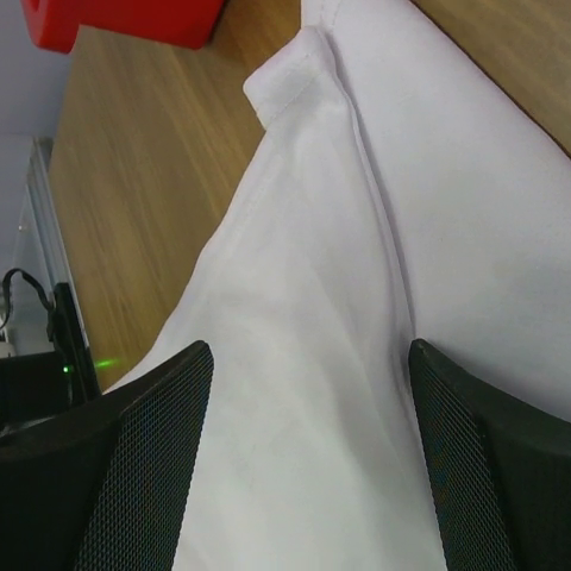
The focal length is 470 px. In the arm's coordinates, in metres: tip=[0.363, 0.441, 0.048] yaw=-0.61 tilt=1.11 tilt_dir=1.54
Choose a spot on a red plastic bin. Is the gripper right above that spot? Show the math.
Red plastic bin: at (179, 23)
Where the gripper would land: (359, 342)
Error right in the image ≈ -0.096 m
Error up in the image ≈ 0.144 m
Image right, in the arm's axes = (cos(yaw), sin(yaw)) = (cos(-0.61), sin(-0.61)) = (0.820, -0.573)
Image up, in the arm's axes = (-sin(yaw), cos(yaw)) = (0.573, 0.820)
Move = error right × image right + error up × image up = -0.096 × (0.820, -0.573) + 0.144 × (0.573, 0.820) = (0.004, 0.173) m
New position = tip + move = (0.363, 0.441) + (0.004, 0.173) = (0.367, 0.614) m
Length of the move = √(0.004² + 0.173²) = 0.173 m
Lined up (within 0.02 m)? 0.173 ≥ 0.02, so no
